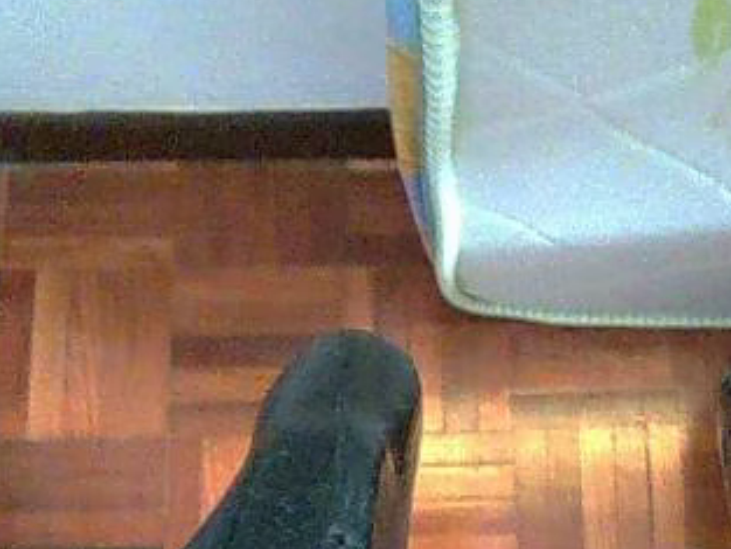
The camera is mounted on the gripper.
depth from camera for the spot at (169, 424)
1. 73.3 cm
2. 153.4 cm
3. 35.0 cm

1.

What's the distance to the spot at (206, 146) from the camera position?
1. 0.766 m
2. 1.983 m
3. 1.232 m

1.

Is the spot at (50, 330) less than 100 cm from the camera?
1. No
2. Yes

2.

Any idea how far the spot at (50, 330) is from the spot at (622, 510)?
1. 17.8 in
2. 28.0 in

1.

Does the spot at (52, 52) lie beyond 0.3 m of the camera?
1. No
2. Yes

2.

